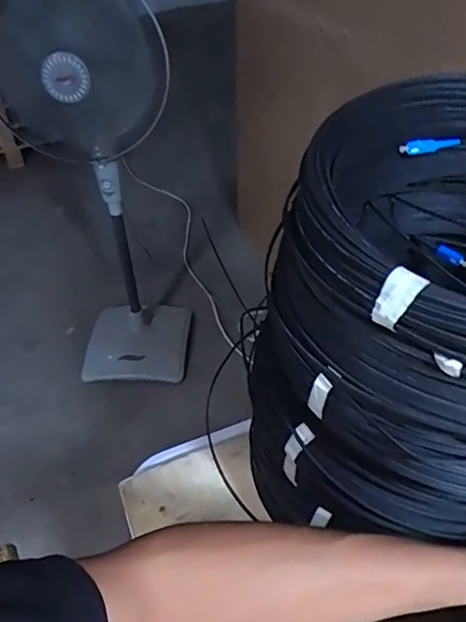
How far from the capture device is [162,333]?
198.2 cm

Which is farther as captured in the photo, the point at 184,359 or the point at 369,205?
the point at 184,359

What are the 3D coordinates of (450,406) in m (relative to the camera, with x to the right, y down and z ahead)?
(0.130, 0.058, 0.314)

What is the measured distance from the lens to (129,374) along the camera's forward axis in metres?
1.821

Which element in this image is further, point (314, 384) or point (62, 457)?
point (62, 457)

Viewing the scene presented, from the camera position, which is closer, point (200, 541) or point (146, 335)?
point (200, 541)

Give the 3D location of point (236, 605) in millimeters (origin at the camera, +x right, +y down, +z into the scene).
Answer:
(2, 183, 314)

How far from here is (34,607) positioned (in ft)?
0.823

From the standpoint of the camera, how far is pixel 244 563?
32.3 cm

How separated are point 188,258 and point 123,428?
3.602 ft

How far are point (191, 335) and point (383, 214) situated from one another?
151.4 centimetres

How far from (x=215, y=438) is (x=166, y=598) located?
16.28 inches

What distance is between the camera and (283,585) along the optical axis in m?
0.324

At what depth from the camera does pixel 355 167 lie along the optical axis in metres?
0.455

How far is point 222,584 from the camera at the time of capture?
315 mm

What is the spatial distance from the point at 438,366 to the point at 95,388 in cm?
165.5

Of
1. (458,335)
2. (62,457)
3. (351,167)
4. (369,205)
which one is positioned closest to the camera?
(458,335)

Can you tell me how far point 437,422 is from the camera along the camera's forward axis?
1.062 feet

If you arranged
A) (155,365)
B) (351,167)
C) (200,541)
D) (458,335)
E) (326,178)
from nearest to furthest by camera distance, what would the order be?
(458,335) < (200,541) < (326,178) < (351,167) < (155,365)

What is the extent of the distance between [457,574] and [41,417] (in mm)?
1691

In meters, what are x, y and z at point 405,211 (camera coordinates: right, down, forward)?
(0.172, -0.099, 0.524)

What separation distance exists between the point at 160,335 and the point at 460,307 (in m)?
1.738

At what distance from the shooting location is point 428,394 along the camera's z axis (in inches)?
12.36
